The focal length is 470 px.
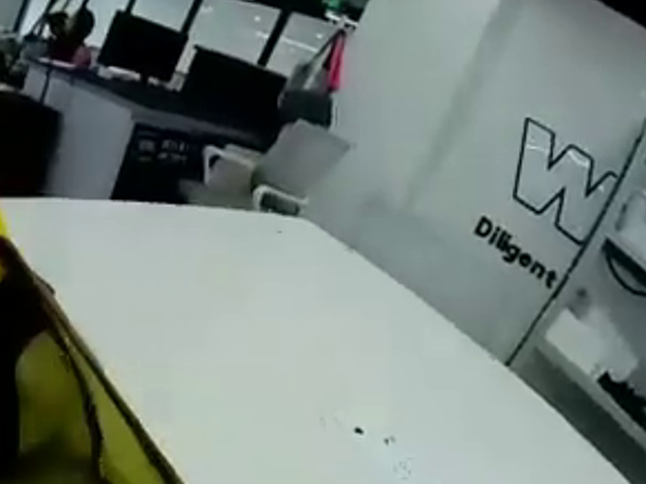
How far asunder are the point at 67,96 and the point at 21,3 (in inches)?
157.93

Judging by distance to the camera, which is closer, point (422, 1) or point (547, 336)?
point (547, 336)

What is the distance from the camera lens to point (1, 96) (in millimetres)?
2067

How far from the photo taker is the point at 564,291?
1.811 m

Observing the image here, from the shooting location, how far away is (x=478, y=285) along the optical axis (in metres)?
1.062

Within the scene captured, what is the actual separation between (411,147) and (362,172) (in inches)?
12.12

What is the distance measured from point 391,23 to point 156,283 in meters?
2.503

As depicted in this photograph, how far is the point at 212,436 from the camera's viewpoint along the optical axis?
0.307 meters

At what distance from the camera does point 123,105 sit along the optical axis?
1.974 m

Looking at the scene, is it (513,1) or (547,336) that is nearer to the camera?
(547,336)

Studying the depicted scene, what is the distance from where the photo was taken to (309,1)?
11.717ft

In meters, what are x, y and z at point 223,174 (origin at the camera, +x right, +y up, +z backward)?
(-0.488, 0.348, -2.324)

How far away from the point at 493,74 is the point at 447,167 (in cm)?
64.8

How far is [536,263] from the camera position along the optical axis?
2.401 metres

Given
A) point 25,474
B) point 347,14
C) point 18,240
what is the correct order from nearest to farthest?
point 25,474, point 18,240, point 347,14

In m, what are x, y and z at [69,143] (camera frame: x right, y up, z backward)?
(-1.254, 0.567, -2.142)

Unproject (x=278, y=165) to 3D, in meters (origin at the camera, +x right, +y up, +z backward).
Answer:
(-0.209, 0.386, -2.341)

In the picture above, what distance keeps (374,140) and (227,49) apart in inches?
81.06

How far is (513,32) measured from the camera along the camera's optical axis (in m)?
2.448

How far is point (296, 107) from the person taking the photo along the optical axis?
2566mm

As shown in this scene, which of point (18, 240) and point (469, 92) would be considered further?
point (469, 92)

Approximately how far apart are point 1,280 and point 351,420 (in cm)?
35.3

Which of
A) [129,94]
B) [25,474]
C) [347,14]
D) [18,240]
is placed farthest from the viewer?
[347,14]
